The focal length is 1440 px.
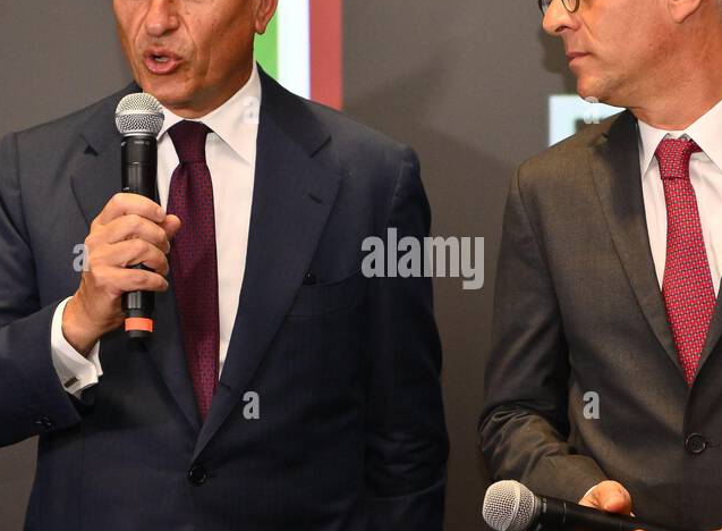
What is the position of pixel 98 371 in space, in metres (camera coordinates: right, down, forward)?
(-0.42, 0.17, 2.31)

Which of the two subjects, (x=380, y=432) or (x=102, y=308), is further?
(x=380, y=432)

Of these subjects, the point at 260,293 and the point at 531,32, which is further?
the point at 531,32

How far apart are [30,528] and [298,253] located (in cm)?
65

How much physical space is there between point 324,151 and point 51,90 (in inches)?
51.9

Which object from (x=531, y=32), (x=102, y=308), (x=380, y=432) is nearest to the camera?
(x=102, y=308)

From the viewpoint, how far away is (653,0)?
2.51 m

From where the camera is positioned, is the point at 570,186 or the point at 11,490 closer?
the point at 570,186

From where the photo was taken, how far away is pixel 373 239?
255cm

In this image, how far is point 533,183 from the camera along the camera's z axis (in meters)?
2.58

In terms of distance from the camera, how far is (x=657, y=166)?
2499 millimetres

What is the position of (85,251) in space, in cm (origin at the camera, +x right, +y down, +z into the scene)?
(-43, -2, 231)

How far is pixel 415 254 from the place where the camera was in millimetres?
2613

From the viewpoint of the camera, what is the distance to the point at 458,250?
358 cm

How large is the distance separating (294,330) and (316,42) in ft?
4.27

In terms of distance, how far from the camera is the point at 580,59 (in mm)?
2553

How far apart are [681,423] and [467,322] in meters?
1.31

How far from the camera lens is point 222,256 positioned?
2497 mm

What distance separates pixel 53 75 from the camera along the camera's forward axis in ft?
12.1

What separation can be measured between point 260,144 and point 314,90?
1046 mm

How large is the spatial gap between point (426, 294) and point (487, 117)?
1017 millimetres

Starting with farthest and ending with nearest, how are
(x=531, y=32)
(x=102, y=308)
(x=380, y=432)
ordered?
(x=531, y=32) → (x=380, y=432) → (x=102, y=308)

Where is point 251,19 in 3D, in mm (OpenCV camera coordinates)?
(-195, -436, 2596)
